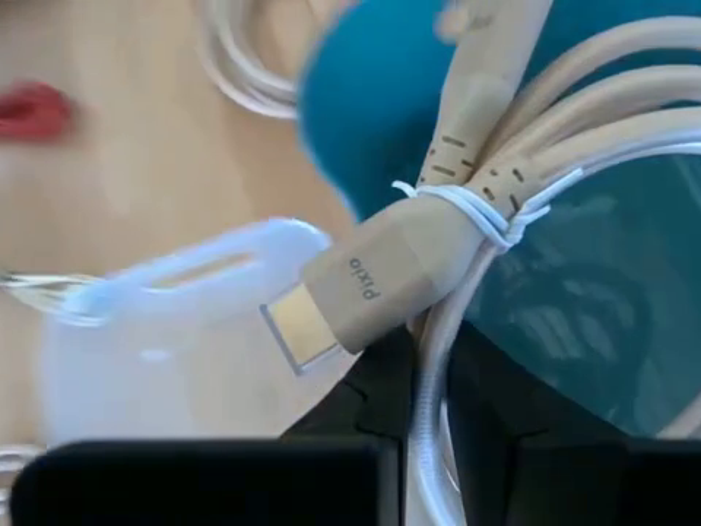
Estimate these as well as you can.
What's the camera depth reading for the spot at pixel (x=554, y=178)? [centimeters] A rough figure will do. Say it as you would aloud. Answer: Nine centimetres
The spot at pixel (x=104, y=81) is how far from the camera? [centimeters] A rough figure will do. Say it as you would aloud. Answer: Thirty-four centimetres
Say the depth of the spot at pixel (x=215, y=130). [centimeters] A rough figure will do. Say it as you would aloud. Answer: Thirty-one centimetres
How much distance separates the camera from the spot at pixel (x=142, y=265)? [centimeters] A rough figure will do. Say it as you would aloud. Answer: Thirty-one centimetres
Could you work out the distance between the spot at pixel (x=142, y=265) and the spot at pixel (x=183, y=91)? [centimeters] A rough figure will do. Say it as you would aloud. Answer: Twelve centimetres
